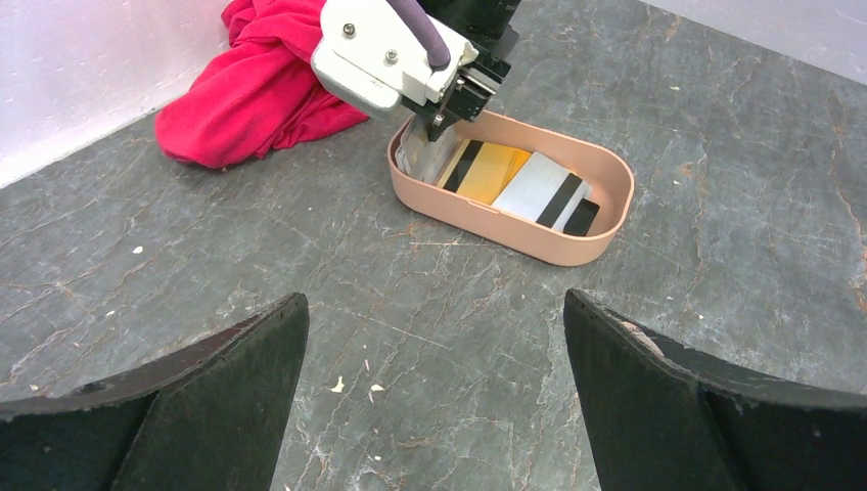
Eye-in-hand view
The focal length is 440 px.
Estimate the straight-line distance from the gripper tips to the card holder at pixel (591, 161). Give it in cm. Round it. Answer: 26 centimeters
